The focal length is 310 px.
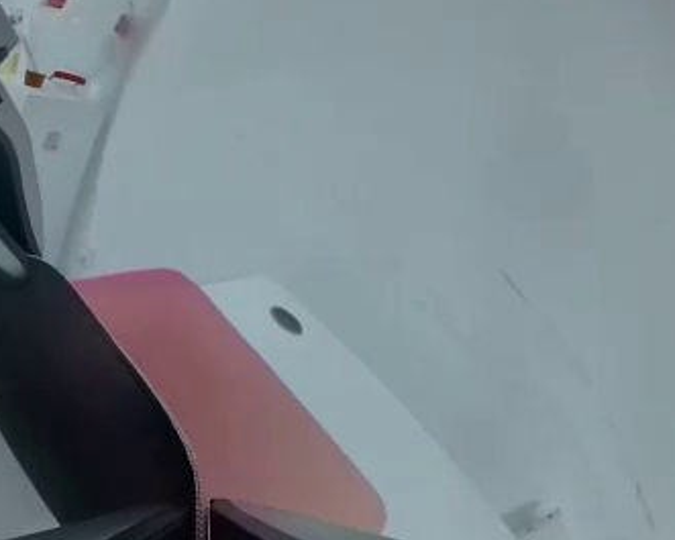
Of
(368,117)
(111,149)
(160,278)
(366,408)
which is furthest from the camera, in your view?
(111,149)

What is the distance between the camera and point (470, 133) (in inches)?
25.35

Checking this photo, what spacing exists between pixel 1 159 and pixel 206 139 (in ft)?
2.24

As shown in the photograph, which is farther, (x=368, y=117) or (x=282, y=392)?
(x=368, y=117)

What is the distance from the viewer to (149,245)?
2.547 feet

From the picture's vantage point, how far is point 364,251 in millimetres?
699

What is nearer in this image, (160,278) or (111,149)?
(160,278)

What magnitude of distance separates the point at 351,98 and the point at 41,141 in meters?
0.79

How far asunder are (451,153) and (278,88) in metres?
0.39

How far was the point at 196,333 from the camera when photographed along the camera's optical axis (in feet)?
1.03

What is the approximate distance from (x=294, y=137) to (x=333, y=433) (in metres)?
0.60

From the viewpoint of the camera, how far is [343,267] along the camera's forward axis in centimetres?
70.8

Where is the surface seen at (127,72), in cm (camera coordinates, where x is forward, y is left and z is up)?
(71.9, 53.3, 61.9)

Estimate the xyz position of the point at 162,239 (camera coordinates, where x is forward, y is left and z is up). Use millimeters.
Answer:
(770, 470, 105)

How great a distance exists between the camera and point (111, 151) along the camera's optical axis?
0.76 meters

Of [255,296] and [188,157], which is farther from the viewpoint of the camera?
[188,157]

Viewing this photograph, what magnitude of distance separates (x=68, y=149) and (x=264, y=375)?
90.4 centimetres

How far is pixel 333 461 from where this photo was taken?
0.988ft

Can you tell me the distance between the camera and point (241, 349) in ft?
1.14

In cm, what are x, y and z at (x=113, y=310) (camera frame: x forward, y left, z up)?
(25.0, 21.9, -3.2)

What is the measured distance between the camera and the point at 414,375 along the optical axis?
2.312 ft

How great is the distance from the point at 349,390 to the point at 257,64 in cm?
72.3

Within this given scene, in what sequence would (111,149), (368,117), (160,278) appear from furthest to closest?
1. (111,149)
2. (368,117)
3. (160,278)
